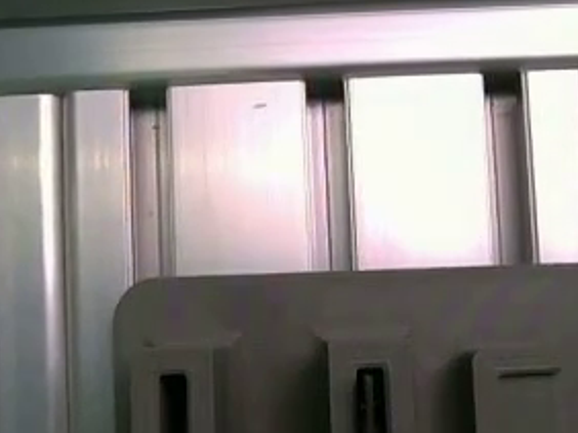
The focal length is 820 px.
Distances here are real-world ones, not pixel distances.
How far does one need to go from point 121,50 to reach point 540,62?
0.094m

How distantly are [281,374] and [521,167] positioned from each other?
0.233 ft

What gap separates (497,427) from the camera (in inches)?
6.21

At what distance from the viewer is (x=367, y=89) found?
0.184 metres

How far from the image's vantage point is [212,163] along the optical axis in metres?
0.181

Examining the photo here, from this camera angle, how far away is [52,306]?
0.177 metres

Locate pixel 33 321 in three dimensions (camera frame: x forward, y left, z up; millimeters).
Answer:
(177, 56, -23)

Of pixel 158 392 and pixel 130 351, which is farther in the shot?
pixel 130 351

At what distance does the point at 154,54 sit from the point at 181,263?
47 millimetres

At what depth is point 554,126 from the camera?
183mm

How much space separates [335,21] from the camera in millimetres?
186

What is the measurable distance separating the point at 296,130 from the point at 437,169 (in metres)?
0.032

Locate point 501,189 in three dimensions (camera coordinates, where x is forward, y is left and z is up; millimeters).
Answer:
(182, -47, 6)

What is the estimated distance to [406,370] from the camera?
0.149 m

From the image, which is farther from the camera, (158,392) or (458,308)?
(458,308)

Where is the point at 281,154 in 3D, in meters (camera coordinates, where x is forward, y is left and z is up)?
(0.181, 0.002, 0.013)

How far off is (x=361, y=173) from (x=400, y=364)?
0.049 metres

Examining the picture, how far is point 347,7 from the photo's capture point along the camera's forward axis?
187mm

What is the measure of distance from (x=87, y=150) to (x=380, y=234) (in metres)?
0.067

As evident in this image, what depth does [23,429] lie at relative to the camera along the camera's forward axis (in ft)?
0.568

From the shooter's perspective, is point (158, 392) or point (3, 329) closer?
point (158, 392)
